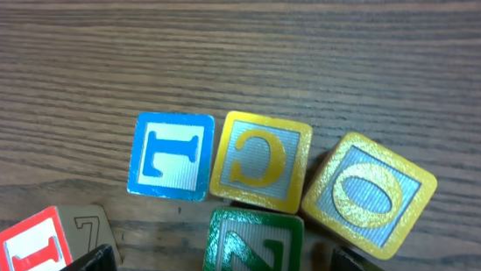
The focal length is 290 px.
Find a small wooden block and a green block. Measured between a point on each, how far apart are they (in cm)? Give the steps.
Small wooden block: at (370, 192), depth ≈ 8.6 cm
Green block: at (255, 238), depth ≈ 9.0 cm
Difference across the image ≈ 3.8 cm
Depth difference = 9.0 - 8.6 = 0.4 cm
Total distance = sqrt(difference across the image^2 + depth difference^2) = sqrt(3.8^2 + 0.4^2) = 3.8 cm
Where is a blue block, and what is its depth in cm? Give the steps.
Pixel: (173, 136)
Opposite edges: (166, 197), (176, 114)
Size in the image = sqrt((176 - 166)^2 + (197 - 114)^2) = 84 px
Actual size ≈ 3.0 cm
Distance = focal length * actual size / size in the image = 290 * 3.0 / 84 = 10.4 cm
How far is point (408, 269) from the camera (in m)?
0.106
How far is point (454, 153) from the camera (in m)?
0.109
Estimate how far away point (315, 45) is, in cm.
12.7
